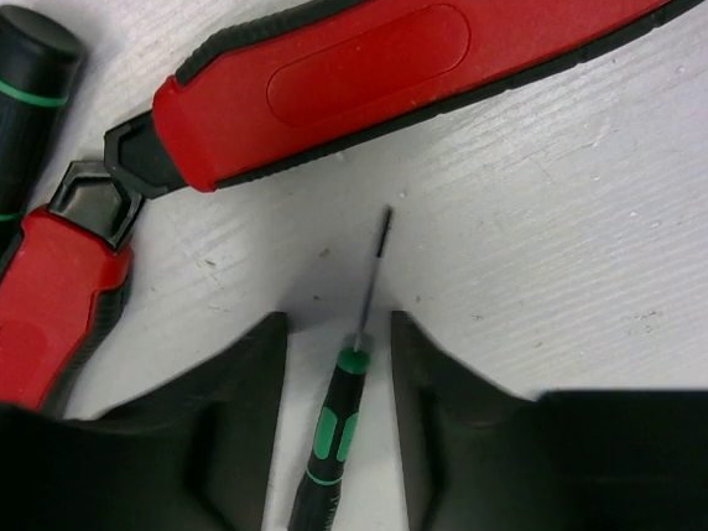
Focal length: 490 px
<question>How much further from the lens than pixel (357, 35) is pixel (103, 381), in inches?</question>
<answer>2.3 inches.</answer>
<question>Estimate depth: pixel (487, 402). Report lengths in inches.</question>
<answer>3.0 inches.</answer>
<question>farther from camera: pixel (180, 129) or pixel (565, 274)?</question>
<answer>Pixel (565, 274).</answer>
<question>What is the distance between the camera and pixel (681, 239), in inches?</question>
<answer>5.5 inches.</answer>
<question>depth from camera for pixel (527, 255)
Report lengths in inches.</question>
<answer>5.6 inches.</answer>
